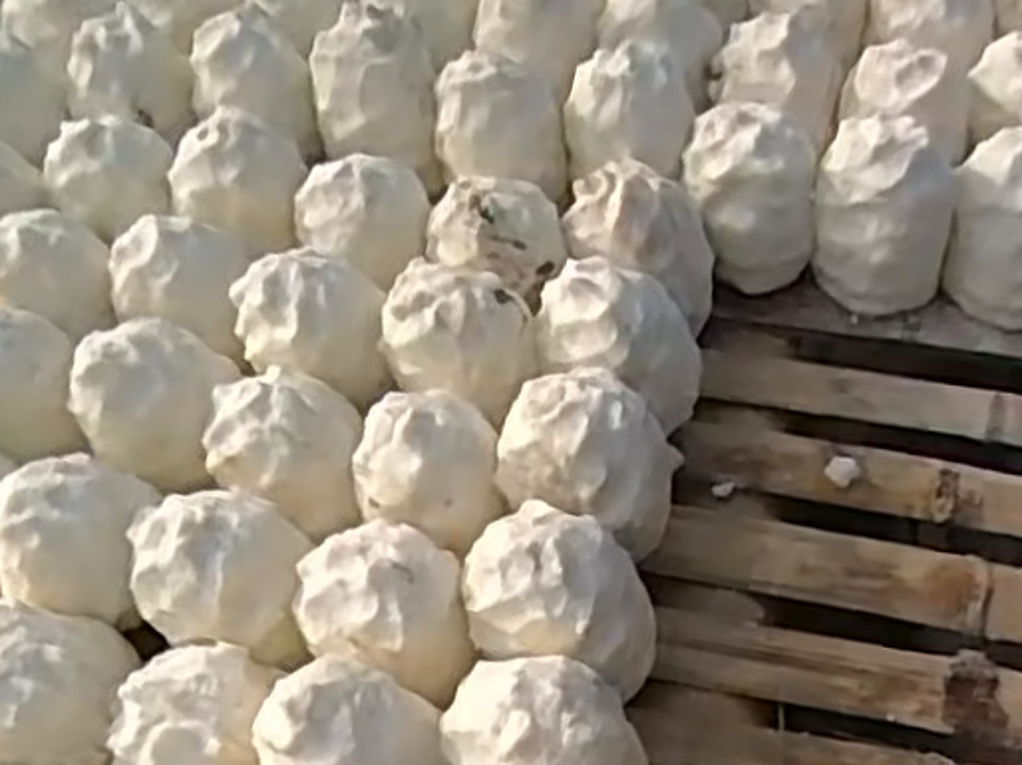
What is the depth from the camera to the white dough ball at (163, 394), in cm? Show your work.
Opposite edges: (158, 318), (158, 491)
True span parallel to the image plane ≈ 9.4 cm
Apparent span = 491 − 318 = 173 px
Focal length ≈ 1180 px
Distance = focal length × true span / apparent span = 1180 × 9.4 / 173 = 64.1 cm
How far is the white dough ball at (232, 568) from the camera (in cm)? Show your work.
Opposite edges: (131, 547), (311, 547)
True span parallel to the image plane ≈ 9.0 cm
Apparent span = 311 − 131 = 180 px
Distance = focal length × true span / apparent span = 1180 × 9.0 / 180 = 59.0 cm
